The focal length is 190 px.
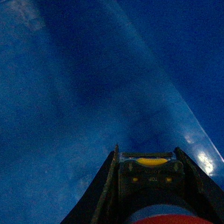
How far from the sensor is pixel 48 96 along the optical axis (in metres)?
0.269

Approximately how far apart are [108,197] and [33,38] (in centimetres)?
30.6

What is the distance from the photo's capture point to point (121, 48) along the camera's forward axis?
28.4cm

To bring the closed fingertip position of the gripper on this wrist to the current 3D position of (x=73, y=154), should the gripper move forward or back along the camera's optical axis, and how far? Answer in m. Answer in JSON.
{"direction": "forward", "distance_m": 0.133}

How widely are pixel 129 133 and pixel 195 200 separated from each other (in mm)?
162

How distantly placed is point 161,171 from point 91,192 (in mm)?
31

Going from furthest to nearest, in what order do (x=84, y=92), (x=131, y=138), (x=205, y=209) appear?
(x=84, y=92)
(x=131, y=138)
(x=205, y=209)

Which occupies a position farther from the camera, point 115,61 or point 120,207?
point 115,61

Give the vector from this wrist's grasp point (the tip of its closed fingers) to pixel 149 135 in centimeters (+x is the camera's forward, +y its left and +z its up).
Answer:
(12.7, -2.8, -0.4)

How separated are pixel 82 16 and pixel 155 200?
1.032ft

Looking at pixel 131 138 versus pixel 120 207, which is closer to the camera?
pixel 120 207

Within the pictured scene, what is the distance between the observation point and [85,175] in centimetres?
21.9

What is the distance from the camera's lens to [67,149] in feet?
0.771

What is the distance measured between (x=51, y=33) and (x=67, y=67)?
7.1 centimetres

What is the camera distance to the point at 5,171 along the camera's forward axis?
0.771 ft

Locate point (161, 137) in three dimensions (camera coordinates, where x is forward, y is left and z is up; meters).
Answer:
(0.223, -0.060, -0.031)

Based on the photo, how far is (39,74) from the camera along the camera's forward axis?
28.3 cm

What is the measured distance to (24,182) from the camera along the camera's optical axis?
22.7cm

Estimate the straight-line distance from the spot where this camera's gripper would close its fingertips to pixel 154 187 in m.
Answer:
0.023

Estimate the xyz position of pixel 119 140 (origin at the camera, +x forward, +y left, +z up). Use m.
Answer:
(0.229, -0.009, -0.035)

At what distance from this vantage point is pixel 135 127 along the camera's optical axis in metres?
0.232

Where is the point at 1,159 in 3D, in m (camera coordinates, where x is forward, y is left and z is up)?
(0.242, 0.136, -0.059)

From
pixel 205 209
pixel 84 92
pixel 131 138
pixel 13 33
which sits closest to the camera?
pixel 205 209

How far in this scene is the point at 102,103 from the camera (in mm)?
253

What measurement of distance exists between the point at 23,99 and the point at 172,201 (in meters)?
0.258

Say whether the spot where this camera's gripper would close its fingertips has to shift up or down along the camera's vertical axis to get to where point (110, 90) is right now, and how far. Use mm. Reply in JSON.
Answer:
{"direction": "up", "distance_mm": 54}
